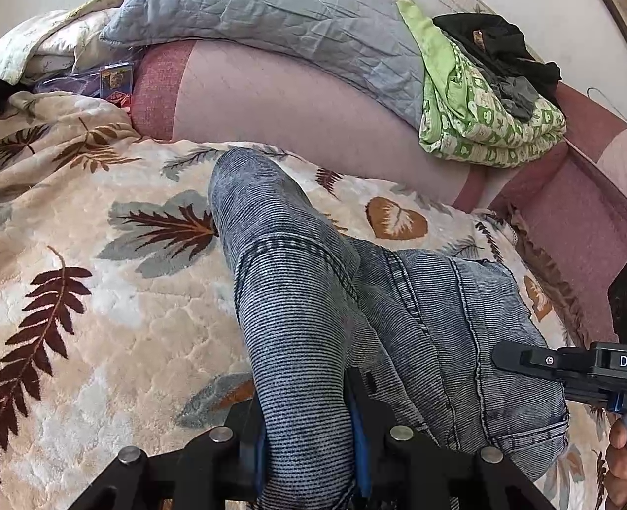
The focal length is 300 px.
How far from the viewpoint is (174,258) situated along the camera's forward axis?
25.0cm

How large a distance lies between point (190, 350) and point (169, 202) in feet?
0.599

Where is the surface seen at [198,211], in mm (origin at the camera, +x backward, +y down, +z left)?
(-311, -50, 124)

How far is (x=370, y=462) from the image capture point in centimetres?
6.2

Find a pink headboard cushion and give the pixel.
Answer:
[289, 103]

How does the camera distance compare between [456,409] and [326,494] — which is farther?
[456,409]

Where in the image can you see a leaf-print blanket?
[62,276]

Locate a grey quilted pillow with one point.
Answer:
(289, 15)

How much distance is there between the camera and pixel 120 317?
0.189 metres

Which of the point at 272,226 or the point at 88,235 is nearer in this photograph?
the point at 272,226

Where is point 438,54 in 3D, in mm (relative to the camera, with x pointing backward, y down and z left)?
(-442, -386, -232)

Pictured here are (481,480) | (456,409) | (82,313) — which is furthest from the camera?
(82,313)

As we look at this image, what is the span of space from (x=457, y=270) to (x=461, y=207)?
581 mm

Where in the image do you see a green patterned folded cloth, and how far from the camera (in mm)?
[486, 113], 437 mm

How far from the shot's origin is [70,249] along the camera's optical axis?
0.688ft

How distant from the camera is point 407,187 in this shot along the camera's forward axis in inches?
24.14

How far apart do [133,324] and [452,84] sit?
1.867 feet

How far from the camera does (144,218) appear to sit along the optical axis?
274 mm

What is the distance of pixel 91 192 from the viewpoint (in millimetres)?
273

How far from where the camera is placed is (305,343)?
9.4 cm

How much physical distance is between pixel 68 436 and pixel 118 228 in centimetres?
19.8
